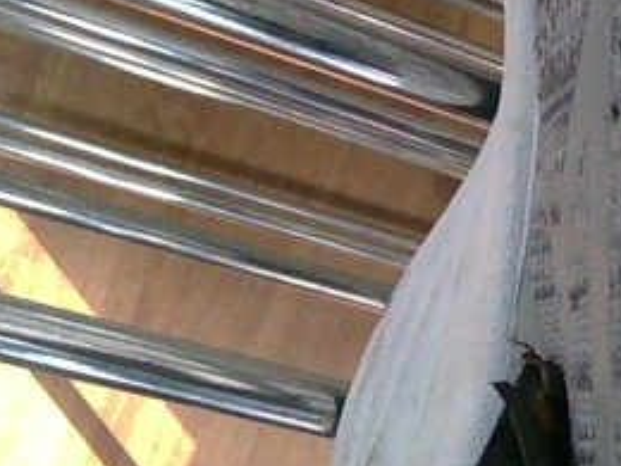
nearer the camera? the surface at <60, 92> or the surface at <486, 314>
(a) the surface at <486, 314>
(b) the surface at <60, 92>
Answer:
(a)
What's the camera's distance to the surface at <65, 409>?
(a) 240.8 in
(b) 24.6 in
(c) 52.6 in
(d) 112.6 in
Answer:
(b)
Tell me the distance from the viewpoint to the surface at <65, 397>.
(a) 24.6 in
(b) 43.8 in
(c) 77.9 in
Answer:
(a)
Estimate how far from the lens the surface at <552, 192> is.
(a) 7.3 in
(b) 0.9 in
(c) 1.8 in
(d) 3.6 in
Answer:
(d)
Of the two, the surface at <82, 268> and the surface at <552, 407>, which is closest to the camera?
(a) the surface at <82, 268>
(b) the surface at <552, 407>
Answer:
(b)
